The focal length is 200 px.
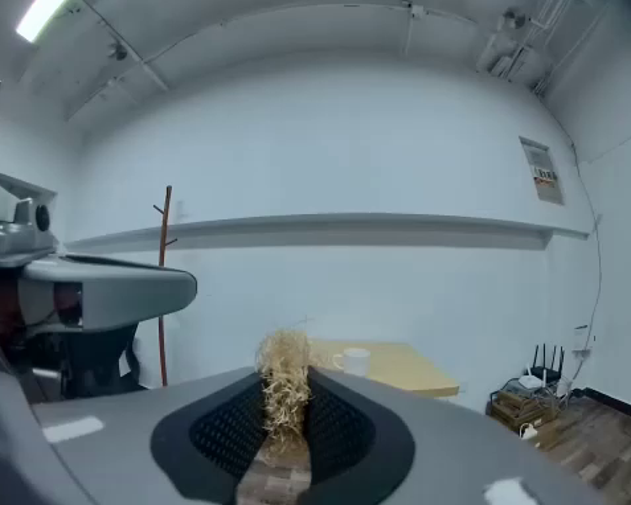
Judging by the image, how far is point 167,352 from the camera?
3.907ft

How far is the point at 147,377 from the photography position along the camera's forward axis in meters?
1.17

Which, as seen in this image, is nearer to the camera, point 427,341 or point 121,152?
point 427,341

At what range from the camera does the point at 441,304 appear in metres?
1.14

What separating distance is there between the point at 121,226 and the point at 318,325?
70.08 inches

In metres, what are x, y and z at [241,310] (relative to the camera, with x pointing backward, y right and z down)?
(-1.208, -0.482, 0.377)

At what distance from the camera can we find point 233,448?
0.06m

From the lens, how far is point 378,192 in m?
1.11

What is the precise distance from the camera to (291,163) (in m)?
1.17

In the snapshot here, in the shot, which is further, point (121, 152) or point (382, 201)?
point (121, 152)

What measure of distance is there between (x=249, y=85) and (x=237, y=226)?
1.19 metres

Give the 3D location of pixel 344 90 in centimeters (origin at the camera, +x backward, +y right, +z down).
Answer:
(-123.8, 23.7, -116.2)

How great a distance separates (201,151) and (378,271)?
1.48 metres

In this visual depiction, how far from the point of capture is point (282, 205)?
3.727 feet

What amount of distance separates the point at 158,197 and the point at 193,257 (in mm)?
554

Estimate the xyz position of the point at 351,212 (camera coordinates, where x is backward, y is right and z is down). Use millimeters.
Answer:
(-1105, 199, -224)

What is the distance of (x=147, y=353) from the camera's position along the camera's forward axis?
119.6 centimetres

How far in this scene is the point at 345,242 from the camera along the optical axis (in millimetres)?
1232

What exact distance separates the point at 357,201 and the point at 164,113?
1927 millimetres

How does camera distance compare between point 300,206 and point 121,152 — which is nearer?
point 300,206

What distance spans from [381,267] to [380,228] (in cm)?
24.5
